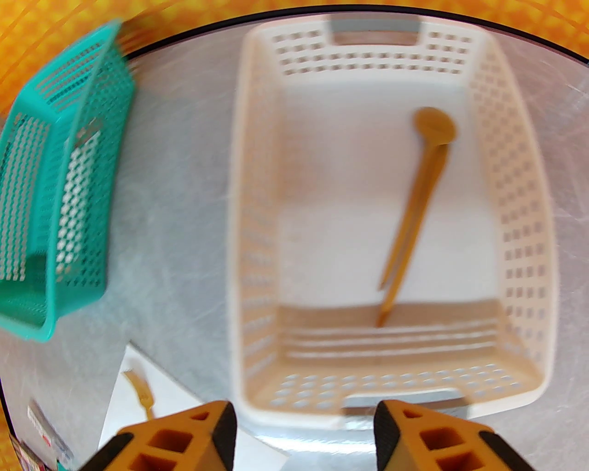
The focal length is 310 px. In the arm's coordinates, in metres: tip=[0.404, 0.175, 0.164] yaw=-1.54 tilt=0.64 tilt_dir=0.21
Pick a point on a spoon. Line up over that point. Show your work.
Spoon: at (415, 224)
Spot straight below the gripper: (328, 340)
Error right in the image ≈ 0.075 m
Error up in the image ≈ 0.093 m
Image right, in the arm's axes = (cos(yaw), sin(yaw)) = (cos(-1.54), sin(-1.54)) = (0.031, -1.000)
Image up, in the arm's axes = (-sin(yaw), cos(yaw)) = (1.000, 0.031)
Move = error right × image right + error up × image up = 0.075 × (0.031, -1.000) + 0.093 × (1.000, 0.031) = (0.095, -0.072) m
Target = tip + move = (0.404, 0.175) + (0.095, -0.072) = (0.499, 0.103) m
Distance to move = √(0.095² + (-0.072)²) = 0.119 m
Already lined up (within 0.02 m)? 0.119 ≥ 0.02, so no
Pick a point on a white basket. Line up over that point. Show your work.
White basket: at (511, 230)
Spot straight below the gripper: (328, 340)
Error right in the image ≈ 0.150 m
Error up in the image ≈ 0.079 m
Image right, in the arm's axes = (cos(yaw), sin(yaw)) = (cos(-1.54), sin(-1.54)) = (0.031, -1.000)
Image up, in the arm's axes = (-sin(yaw), cos(yaw)) = (1.000, 0.031)
Move = error right × image right + error up × image up = 0.150 × (0.031, -1.000) + 0.079 × (1.000, 0.031) = (0.084, -0.148) m
Target = tip + move = (0.404, 0.175) + (0.084, -0.148) = (0.488, 0.027) m
Distance to move = √(0.084² + (-0.148)²) = 0.170 m
Already lined up (within 0.02 m)? 0.170 ≥ 0.02, so no
